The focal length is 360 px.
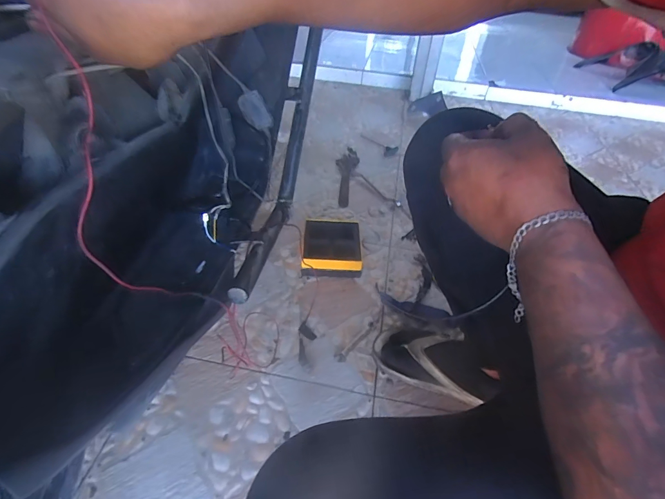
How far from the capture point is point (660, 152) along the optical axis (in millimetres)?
1457

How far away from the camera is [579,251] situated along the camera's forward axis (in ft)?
0.677

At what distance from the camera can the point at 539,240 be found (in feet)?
0.736

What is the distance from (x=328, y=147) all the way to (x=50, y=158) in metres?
1.047

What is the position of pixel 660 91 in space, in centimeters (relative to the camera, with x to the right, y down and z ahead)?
(148.8, -71.8, 165.1)

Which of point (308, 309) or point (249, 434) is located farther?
point (308, 309)

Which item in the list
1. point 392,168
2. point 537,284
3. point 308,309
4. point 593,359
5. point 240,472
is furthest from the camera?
point 392,168

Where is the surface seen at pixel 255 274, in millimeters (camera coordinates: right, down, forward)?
(-92, 30, 435)

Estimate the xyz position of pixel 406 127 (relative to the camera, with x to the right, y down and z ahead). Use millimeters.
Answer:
(292, -480, 1428)

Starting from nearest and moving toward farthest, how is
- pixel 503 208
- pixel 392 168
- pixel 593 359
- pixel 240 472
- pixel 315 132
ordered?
pixel 593 359
pixel 503 208
pixel 240 472
pixel 392 168
pixel 315 132

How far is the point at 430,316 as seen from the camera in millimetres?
754

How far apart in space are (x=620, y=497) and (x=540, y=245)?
12.8 centimetres

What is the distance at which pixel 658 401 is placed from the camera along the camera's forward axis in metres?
0.159

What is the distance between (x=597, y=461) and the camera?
0.520 ft

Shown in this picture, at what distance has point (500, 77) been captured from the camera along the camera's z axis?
5.390 ft

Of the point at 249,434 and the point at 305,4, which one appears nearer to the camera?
the point at 305,4

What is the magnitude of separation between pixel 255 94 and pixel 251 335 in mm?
438

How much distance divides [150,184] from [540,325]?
427 millimetres

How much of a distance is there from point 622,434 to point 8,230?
0.351 metres

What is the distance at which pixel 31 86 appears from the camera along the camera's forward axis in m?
0.278

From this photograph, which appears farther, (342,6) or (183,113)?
(183,113)

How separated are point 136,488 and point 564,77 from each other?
6.811 ft

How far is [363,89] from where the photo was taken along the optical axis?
1.785m
